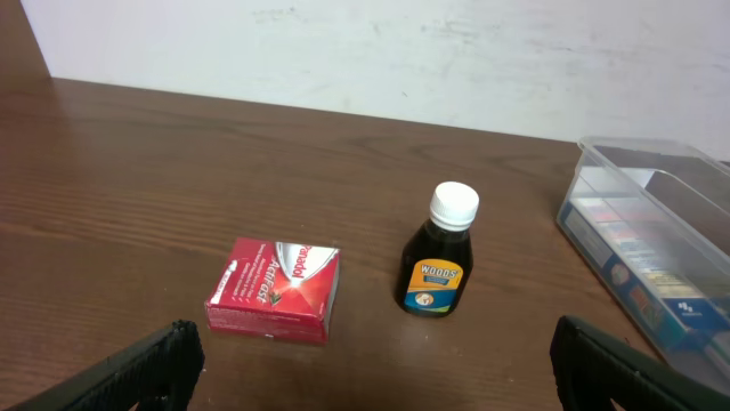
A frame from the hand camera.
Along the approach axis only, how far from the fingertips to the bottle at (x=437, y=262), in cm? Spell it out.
Fifteen centimetres.
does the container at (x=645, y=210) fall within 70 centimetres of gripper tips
Yep.
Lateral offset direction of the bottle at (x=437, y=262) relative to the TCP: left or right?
Right.
